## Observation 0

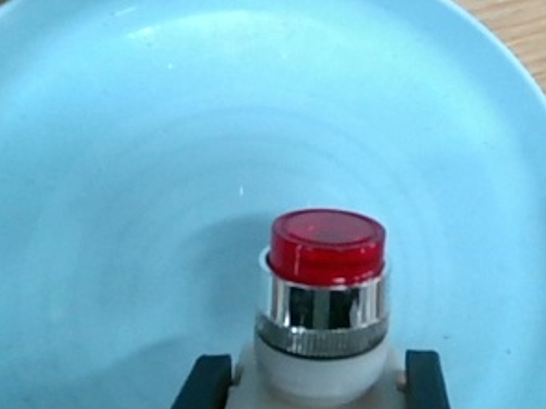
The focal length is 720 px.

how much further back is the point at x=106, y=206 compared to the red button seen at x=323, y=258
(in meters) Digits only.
0.067
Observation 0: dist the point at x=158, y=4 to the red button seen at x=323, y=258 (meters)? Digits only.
0.091
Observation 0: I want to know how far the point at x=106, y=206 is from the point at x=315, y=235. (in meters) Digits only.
0.081
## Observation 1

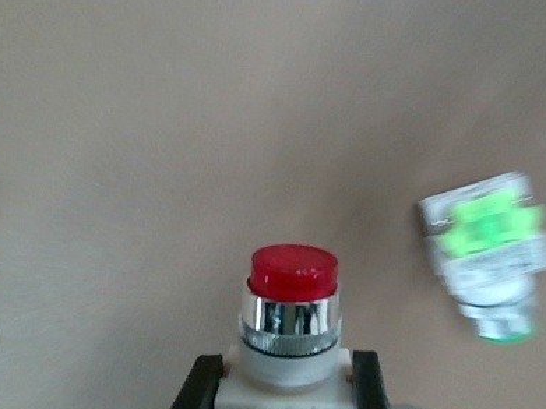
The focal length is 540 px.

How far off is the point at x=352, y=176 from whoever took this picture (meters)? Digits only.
0.215
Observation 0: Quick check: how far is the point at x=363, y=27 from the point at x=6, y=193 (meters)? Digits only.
0.106
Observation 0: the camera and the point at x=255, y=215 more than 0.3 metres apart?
No.
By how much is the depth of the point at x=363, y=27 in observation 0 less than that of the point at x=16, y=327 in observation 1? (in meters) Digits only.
0.035
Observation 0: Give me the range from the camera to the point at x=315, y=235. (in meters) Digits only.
0.144
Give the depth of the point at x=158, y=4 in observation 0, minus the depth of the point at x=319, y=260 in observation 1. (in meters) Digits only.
0.036
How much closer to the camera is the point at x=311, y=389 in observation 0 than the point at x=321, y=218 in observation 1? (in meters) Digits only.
0.078
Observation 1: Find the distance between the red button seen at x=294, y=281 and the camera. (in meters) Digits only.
0.143
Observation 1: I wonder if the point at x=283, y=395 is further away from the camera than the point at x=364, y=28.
No.
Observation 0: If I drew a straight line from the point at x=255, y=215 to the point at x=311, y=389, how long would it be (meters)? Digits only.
0.077
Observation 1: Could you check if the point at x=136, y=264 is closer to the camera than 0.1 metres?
No.
